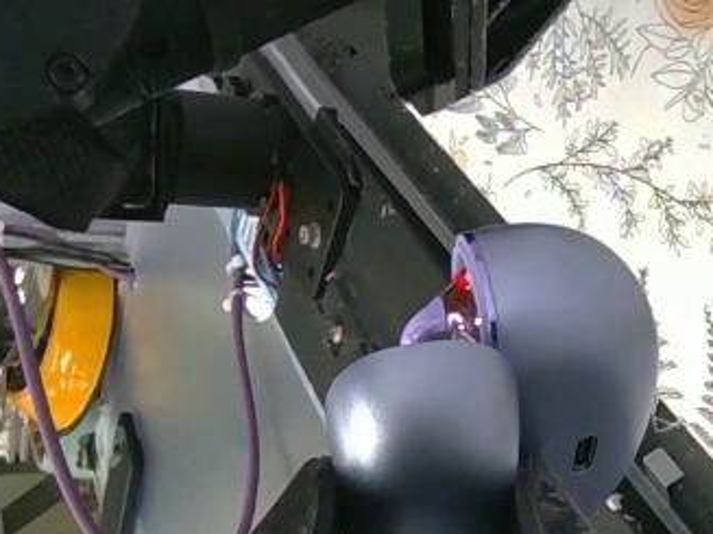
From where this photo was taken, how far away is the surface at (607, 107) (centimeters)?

31.3

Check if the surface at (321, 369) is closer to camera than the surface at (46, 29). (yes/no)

No

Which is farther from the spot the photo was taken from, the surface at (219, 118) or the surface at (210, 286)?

surface at (210, 286)

